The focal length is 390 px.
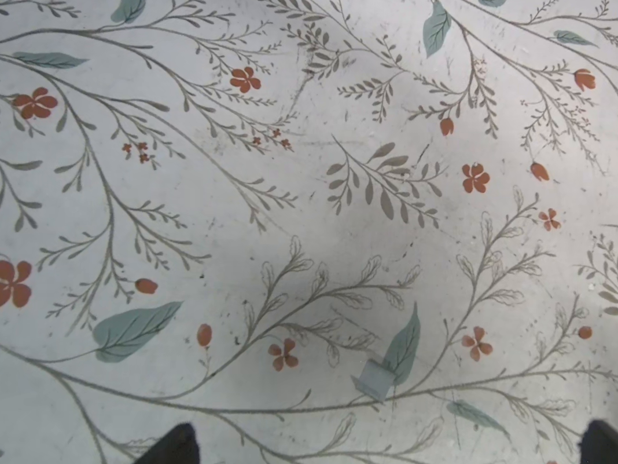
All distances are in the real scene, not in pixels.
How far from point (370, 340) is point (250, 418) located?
56 millimetres

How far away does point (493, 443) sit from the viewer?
160mm

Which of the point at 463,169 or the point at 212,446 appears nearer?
the point at 212,446

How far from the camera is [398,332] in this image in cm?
17.3

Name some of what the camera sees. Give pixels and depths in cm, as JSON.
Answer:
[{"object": "tabletop", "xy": [253, 175], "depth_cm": 19.4}, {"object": "lone strip", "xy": [377, 379], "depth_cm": 16.8}]

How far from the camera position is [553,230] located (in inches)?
7.31

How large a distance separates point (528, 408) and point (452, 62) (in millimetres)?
176

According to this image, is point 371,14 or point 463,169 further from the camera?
point 371,14

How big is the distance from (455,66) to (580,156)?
0.286ft

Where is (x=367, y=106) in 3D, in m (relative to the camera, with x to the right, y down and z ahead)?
(0.032, -0.063, 0.205)

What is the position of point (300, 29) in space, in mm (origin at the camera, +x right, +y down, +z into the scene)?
(-3, -104, 218)

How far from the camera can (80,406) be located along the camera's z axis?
16.9 centimetres

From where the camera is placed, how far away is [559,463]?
157mm

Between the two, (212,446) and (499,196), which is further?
(499,196)

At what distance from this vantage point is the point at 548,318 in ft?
0.570

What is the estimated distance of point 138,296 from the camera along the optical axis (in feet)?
0.588

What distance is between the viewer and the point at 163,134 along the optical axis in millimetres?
199
